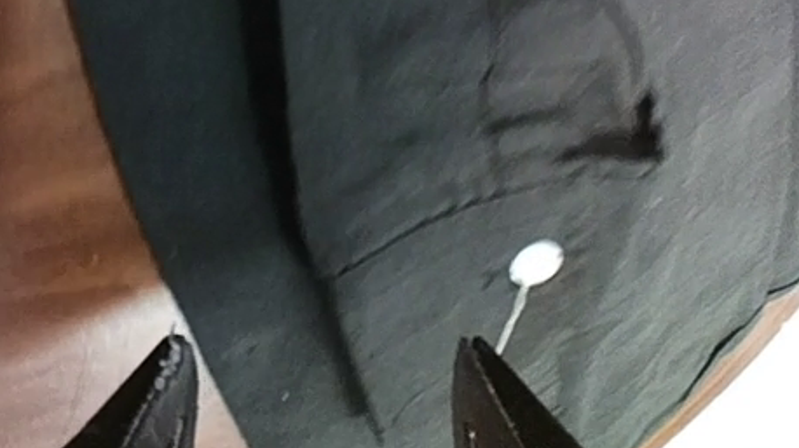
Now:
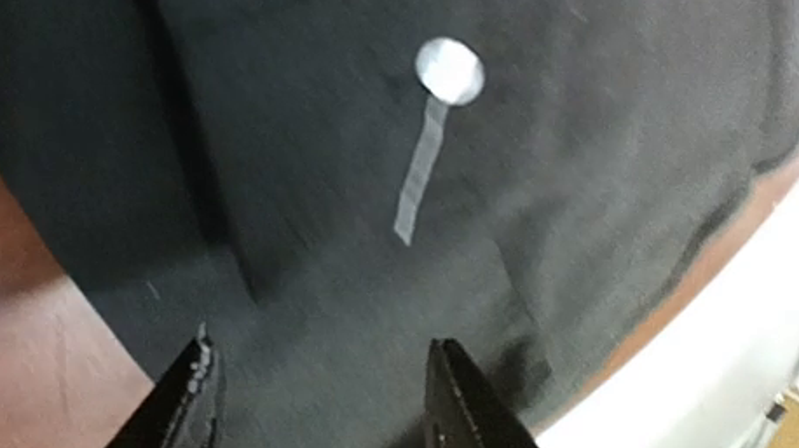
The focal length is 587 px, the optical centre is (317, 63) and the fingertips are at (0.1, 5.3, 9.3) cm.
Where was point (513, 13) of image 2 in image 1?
[596, 215]
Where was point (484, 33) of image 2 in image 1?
[567, 232]
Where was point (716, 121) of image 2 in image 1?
[737, 252]
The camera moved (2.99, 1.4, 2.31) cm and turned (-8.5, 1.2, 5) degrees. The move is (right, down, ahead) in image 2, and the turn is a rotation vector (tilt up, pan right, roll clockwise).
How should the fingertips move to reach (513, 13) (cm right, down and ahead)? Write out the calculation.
In image 1: (596, 215)
Lens distortion: too large to triangulate
Estimated depth: about 13.5 cm
Right of the camera: about 4.7 cm
Down from the camera: about -1.2 cm
From the fingertips = (right, down, depth) - fingertips = (4.7, -1.2, 13.5) - (0.1, 5.3, 9.3) = (4.6, -6.5, 4.2) cm
Is that point where the fingertips would close? no
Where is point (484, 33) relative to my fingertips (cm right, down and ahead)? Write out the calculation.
In image 1: (567, 232)
Lens distortion: too large to triangulate
Estimated depth: about 13.2 cm
Right of the camera = (x - centre x) * depth / focal length = (484 - 317) * 13.2 / 587 = 3.8 cm
Down from the camera = (y - centre y) * depth / focal length = (33 - 63) * 13.2 / 587 = -0.7 cm
From the fingertips = (right, down, depth) - fingertips = (3.8, -0.7, 13.2) - (0.1, 5.3, 9.3) = (3.7, -6.0, 3.9) cm
Is that point where the fingertips would close? no
